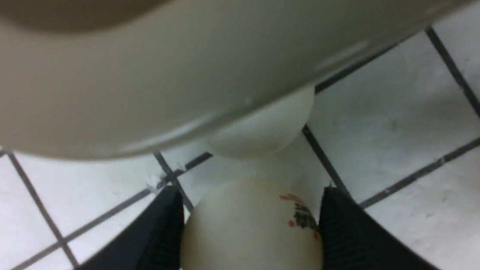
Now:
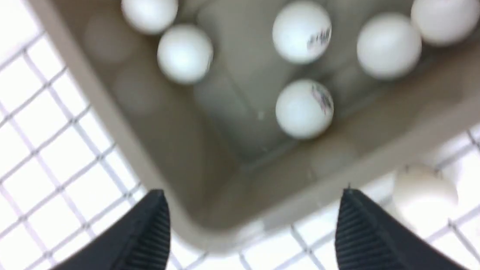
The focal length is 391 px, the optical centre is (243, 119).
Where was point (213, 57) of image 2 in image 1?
out of view
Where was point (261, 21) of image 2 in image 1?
out of view
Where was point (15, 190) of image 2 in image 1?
out of view
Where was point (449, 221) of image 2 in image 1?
out of view
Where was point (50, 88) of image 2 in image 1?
out of view
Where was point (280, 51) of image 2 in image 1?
out of view
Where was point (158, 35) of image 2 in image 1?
out of view
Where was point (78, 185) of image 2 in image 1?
out of view
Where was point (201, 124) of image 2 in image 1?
out of view
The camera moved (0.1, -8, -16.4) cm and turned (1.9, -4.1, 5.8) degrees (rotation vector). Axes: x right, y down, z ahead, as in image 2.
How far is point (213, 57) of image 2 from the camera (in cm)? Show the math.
Match in image 1: out of view, so can't triangulate
Depth ≈ 29.0 cm
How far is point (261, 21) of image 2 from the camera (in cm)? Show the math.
Match in image 1: out of view, so can't triangulate
Depth ≈ 28.4 cm
